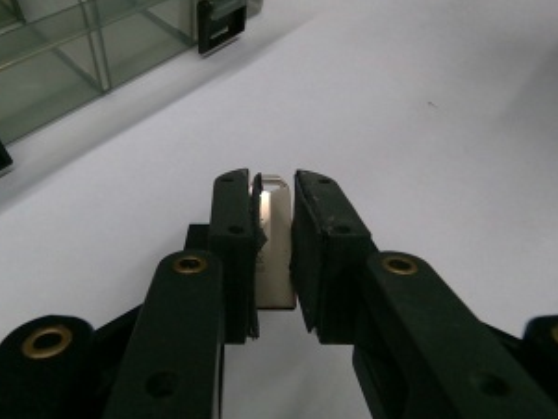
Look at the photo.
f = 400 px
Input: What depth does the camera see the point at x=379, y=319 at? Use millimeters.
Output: 68
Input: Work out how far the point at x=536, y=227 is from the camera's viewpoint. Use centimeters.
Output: 16
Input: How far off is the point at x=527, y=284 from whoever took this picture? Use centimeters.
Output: 14
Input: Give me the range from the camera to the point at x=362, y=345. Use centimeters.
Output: 8
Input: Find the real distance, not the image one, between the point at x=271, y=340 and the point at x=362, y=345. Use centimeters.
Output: 4
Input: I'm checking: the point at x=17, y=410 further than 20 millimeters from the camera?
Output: Yes.
